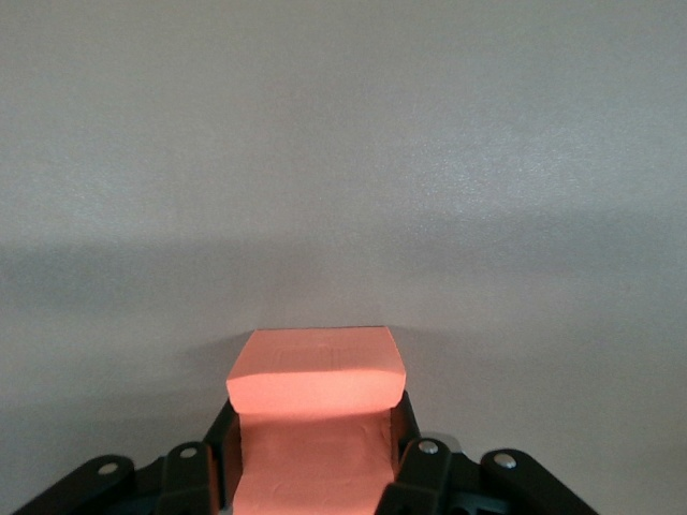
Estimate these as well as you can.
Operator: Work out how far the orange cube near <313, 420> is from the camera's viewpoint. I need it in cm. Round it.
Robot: 14 centimeters
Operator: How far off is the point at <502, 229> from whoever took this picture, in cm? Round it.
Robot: 20 centimeters
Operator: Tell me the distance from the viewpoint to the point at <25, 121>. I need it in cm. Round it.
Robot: 18 centimeters
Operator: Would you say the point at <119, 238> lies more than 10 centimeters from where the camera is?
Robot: yes
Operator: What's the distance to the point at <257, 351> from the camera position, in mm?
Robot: 159 millimeters
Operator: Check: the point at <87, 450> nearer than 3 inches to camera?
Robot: no
